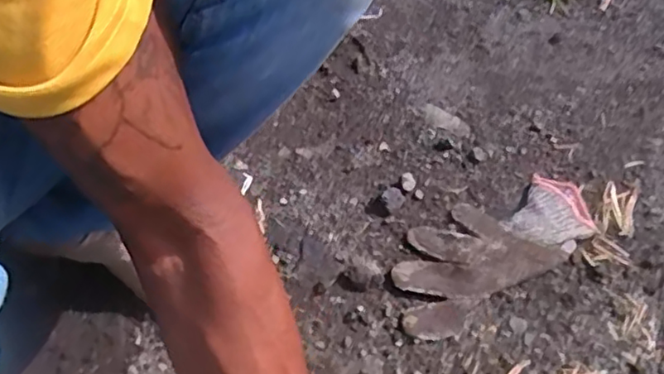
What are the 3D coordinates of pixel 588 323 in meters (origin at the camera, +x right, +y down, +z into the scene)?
(0.247, 0.131, 0.590)

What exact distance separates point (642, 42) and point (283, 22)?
0.716m

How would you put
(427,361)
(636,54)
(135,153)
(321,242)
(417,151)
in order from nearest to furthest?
(135,153) → (427,361) → (321,242) → (417,151) → (636,54)

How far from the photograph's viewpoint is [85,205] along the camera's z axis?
0.487 m

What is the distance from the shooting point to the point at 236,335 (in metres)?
0.343

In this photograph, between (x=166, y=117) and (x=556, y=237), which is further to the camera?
(x=556, y=237)

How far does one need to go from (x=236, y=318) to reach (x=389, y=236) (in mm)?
328

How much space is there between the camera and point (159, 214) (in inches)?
12.45

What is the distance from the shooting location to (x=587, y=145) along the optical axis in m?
0.731

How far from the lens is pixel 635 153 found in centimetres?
72.5

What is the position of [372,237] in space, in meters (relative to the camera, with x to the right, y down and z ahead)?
(0.043, 0.053, 0.649)

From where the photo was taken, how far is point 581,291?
0.613 m

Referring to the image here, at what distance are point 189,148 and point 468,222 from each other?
1.339ft

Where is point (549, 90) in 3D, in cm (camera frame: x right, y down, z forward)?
(27.9, -12.4, 78.6)

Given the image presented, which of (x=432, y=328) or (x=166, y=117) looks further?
(x=432, y=328)

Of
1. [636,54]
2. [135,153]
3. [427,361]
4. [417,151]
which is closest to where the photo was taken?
[135,153]

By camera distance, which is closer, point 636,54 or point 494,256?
point 494,256

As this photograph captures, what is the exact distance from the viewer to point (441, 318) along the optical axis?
58.7 centimetres

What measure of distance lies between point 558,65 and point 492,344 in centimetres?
41.9

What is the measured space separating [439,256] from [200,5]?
1.314 feet

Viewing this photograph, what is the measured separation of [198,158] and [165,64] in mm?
52

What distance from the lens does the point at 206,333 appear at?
34.3 cm

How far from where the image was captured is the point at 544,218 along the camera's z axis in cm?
65.3
